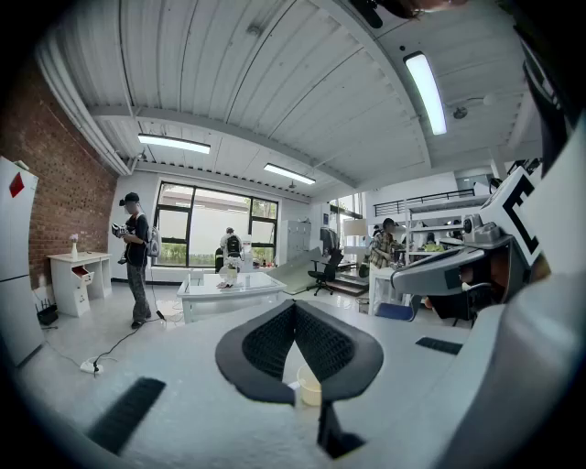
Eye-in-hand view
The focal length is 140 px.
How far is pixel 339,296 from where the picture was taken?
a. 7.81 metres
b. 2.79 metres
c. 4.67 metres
b
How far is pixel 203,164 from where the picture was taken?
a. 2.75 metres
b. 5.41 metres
a
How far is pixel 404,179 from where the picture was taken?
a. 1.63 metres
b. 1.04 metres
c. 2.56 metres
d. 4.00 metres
c
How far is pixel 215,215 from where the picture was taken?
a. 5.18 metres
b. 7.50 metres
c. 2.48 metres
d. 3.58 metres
d
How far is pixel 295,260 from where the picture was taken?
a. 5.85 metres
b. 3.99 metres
b
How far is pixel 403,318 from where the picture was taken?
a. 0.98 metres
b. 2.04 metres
a
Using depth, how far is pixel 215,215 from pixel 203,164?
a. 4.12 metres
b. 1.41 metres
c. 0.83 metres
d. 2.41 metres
b
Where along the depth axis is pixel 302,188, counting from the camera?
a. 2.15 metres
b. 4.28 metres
b
